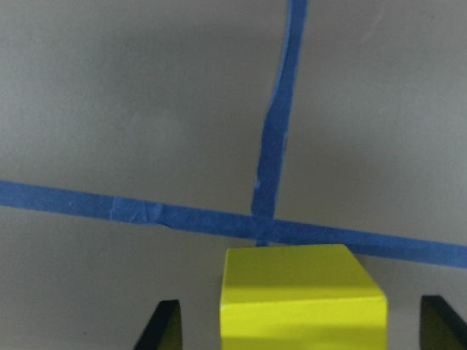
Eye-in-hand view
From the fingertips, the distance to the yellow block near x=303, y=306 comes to 1.9 inches.
